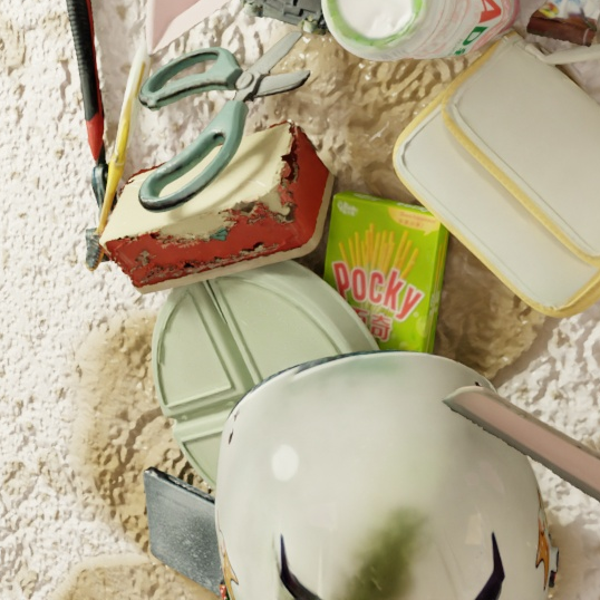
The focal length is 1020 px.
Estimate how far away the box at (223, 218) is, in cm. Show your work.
Endpoints: (104, 254), (331, 175)
Actual size ~ 17.8 cm
Size in pixels = sqrt((331 - 104)**2 + (254 - 175)**2) = 240 px
Distance = focal length * actual size / size in pixels = 1020 * 17.8 / 240 = 75.7 cm
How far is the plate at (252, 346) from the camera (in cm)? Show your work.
Endpoints: (173, 436), (340, 294)
Actual size ~ 16.7 cm
Size in pixels = sqrt((340 - 173)**2 + (436 - 294)**2) = 219 px
Distance = focal length * actual size / size in pixels = 1020 * 16.7 / 219 = 77.8 cm
